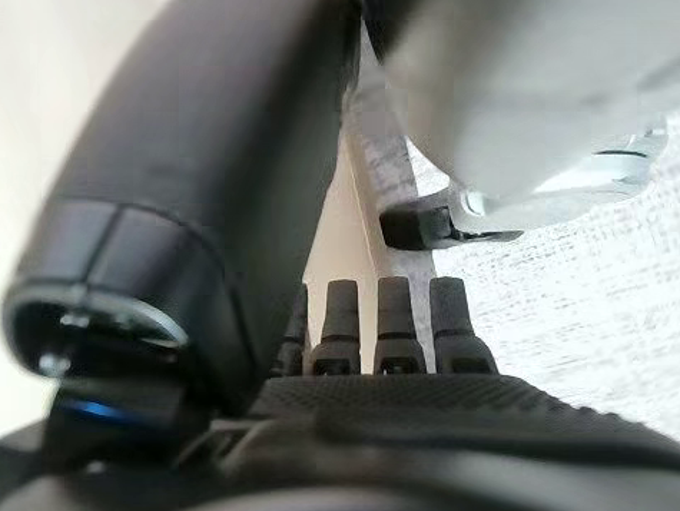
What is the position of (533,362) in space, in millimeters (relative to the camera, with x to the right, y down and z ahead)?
(249, 139, 562)

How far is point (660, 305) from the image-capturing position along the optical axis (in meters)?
0.519

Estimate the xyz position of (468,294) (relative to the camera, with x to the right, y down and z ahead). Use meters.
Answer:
(0.172, 0.052, 0.578)

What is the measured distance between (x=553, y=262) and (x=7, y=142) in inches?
22.60

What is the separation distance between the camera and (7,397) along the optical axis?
0.302 metres

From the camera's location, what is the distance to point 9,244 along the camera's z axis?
0.316 meters

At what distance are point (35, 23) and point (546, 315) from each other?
607mm

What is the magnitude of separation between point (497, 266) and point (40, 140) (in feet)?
1.665

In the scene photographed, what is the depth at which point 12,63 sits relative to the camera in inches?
13.21

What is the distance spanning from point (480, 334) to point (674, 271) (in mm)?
229

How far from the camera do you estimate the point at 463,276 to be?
22.81 inches

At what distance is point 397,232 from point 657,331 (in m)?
0.329

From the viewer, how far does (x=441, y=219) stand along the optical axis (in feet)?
1.834

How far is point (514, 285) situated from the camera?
56.3 centimetres

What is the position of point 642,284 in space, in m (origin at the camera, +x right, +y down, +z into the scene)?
(0.358, 0.034, 0.523)

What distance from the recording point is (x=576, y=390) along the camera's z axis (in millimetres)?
549

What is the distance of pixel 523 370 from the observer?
1.857ft
